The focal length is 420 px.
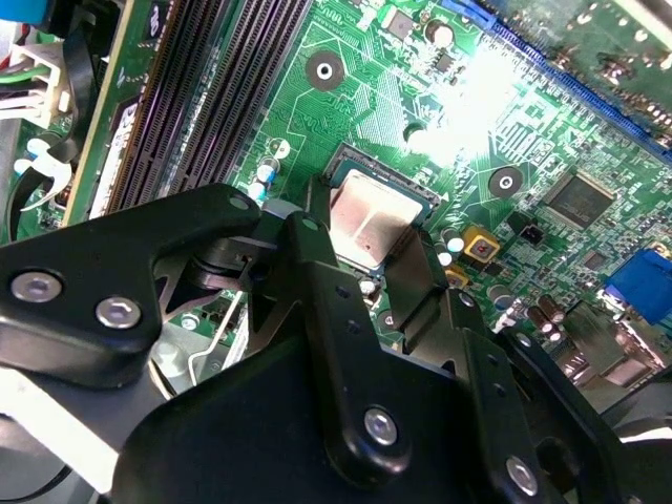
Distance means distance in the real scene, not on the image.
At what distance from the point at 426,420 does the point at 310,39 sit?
0.11 metres

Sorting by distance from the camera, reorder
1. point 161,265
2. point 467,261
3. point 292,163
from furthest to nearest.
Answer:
point 467,261 → point 292,163 → point 161,265

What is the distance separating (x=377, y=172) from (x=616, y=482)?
0.345 ft

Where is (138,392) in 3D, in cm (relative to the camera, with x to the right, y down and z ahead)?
(-3.1, 2.3, 6.5)

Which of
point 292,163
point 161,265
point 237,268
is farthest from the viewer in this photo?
point 292,163

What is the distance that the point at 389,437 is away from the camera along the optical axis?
0.06 metres

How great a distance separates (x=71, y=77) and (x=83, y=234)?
0.05m

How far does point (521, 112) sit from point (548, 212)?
0.04 metres

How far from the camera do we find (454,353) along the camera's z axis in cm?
9.9

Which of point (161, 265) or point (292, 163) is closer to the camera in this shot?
point (161, 265)

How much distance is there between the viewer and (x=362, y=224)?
15.0 centimetres

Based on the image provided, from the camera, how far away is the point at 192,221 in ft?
0.31

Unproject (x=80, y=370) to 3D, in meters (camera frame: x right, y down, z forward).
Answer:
(-0.038, 0.018, 0.061)

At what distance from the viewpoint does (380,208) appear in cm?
14.6

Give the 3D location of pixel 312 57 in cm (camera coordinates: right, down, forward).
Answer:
(-0.7, -6.0, 12.8)

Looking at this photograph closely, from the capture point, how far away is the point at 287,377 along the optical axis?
7.1 centimetres

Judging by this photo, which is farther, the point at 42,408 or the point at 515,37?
the point at 515,37

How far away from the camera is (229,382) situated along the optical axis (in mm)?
65

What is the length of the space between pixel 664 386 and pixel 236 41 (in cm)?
16.8

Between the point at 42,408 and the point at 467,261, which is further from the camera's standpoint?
the point at 467,261

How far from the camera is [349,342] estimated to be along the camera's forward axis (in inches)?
3.03

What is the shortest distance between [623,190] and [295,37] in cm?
12.9

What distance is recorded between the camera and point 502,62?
12.9 cm
